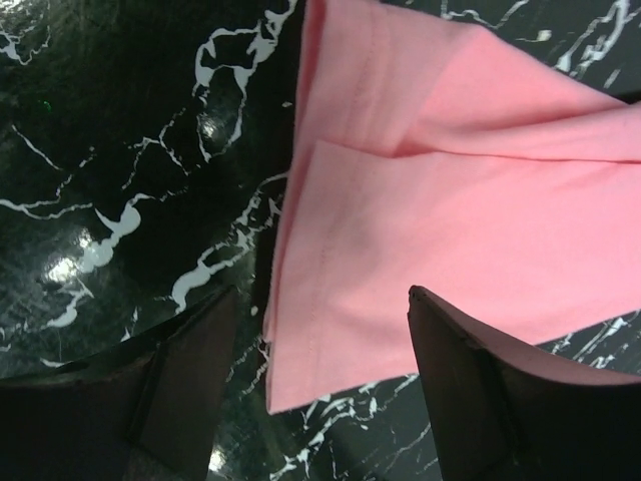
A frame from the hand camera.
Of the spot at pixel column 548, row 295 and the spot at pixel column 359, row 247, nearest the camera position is the spot at pixel column 359, row 247.
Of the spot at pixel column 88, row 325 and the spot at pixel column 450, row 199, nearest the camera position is the spot at pixel column 88, row 325.
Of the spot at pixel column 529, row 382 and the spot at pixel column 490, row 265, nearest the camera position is the spot at pixel column 529, row 382.
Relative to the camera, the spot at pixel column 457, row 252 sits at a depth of 19.5 centimetres.
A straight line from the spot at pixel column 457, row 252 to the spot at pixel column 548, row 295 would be 9.8 centimetres long.
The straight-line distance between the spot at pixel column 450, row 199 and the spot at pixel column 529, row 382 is 12.3 centimetres.
